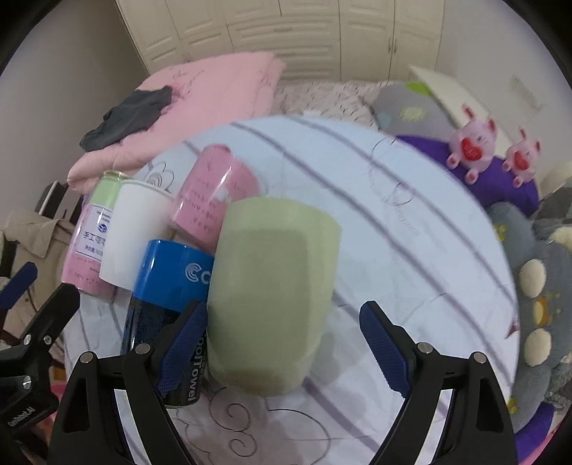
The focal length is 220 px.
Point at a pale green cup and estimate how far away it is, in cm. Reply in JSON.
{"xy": [269, 285], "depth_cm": 10.7}
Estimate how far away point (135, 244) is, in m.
0.15
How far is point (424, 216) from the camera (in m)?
0.18
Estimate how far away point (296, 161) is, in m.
0.22
